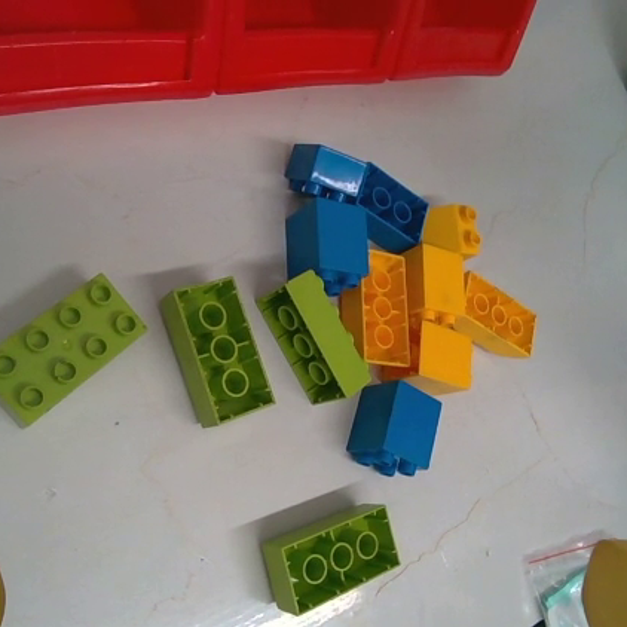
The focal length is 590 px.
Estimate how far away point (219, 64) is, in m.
0.272
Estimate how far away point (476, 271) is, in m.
0.394
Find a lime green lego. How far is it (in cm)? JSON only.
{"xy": [302, 318], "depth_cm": 27.8}
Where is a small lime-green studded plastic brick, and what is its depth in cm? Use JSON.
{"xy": [45, 360], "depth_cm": 22.8}
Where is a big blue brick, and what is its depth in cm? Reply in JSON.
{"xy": [394, 430], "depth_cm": 29.3}
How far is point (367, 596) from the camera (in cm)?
30.5
